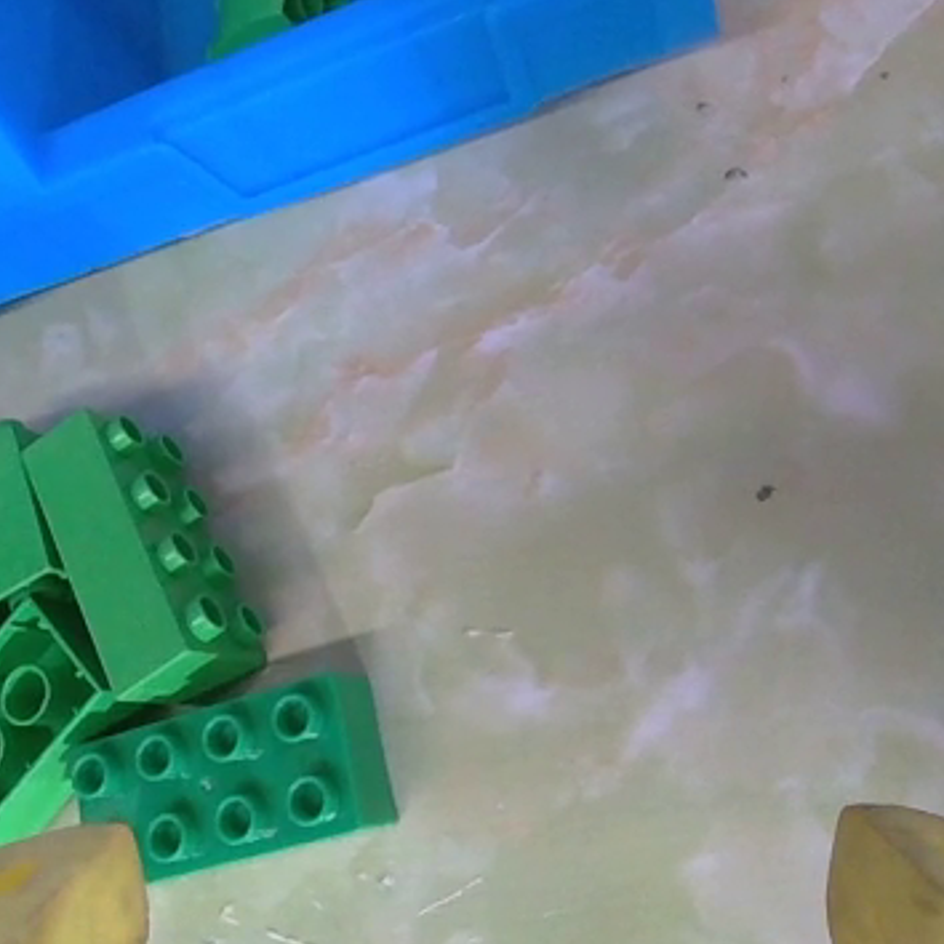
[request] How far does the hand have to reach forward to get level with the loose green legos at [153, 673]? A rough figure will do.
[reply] Ignoring sideways offset, the loose green legos at [153, 673] is ahead of the fingertips along the tool axis by 10 centimetres.
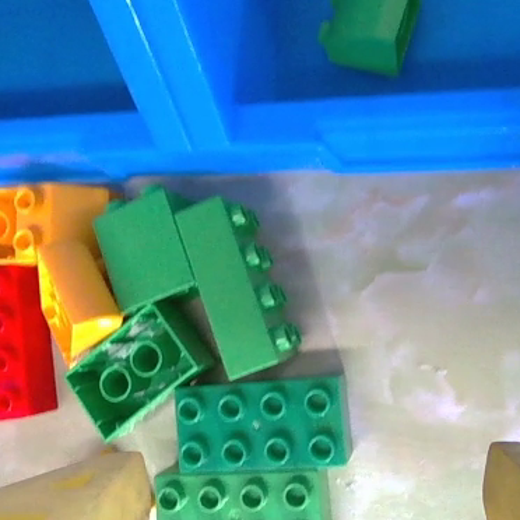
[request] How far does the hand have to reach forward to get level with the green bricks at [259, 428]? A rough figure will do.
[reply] Ignoring sideways offset, the green bricks at [259, 428] is ahead of the fingertips along the tool axis by 8 centimetres.
